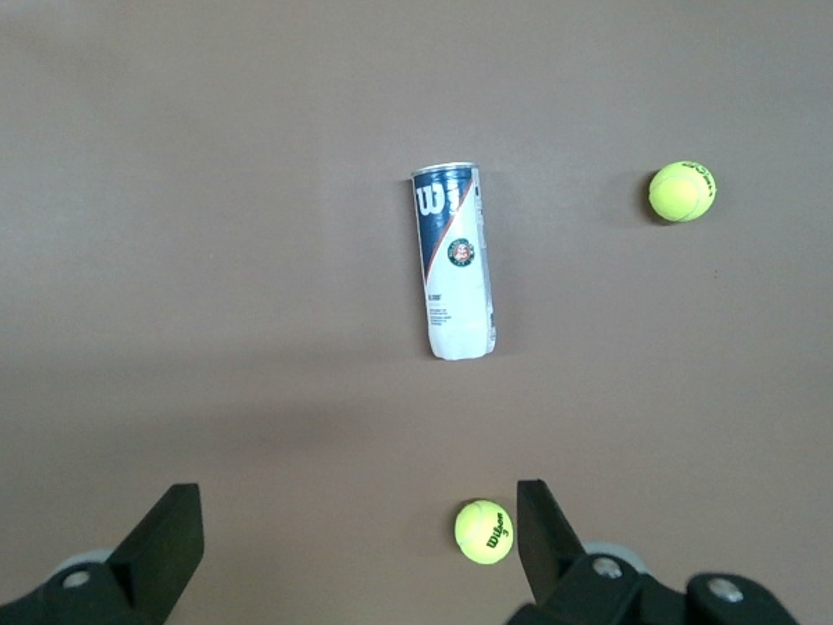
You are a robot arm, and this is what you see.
### How far is the whole tennis can seen at (x=452, y=262) from the end of the gripper fingers? (in cm) Format: JSON
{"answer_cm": 42.4}

